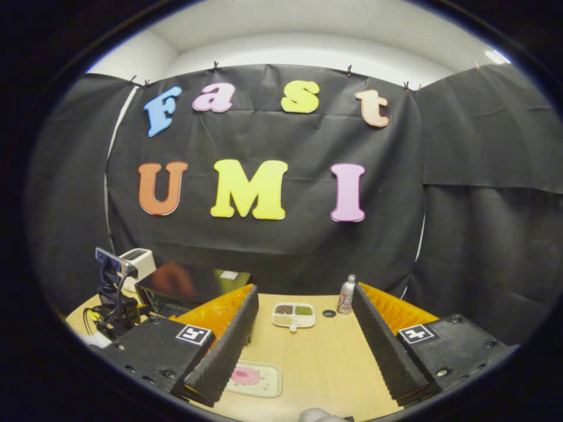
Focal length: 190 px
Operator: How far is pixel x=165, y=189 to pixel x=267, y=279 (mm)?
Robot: The distance is about 708 mm.
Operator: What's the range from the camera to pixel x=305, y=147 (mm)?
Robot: The camera is 813 mm from pixel x=305, y=147.
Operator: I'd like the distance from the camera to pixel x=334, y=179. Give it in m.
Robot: Roughly 0.810 m from the viewpoint.
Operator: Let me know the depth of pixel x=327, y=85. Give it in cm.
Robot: It's 78.3 cm away.
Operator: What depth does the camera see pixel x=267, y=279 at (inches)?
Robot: Estimated at 33.4 in.
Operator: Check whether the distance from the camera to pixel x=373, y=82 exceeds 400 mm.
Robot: yes
